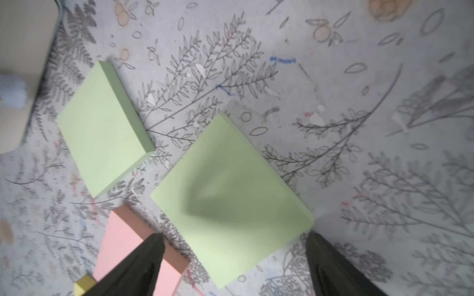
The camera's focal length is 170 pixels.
Q1. sideways and vertical correction to aim the gripper at the light green sticky note at x=236, y=213?
A1. 0 mm to the right, 7 mm up

Q2. By how much should the gripper move forward to bring its tips level with the light green sticky note at x=236, y=213?
A2. 14 mm

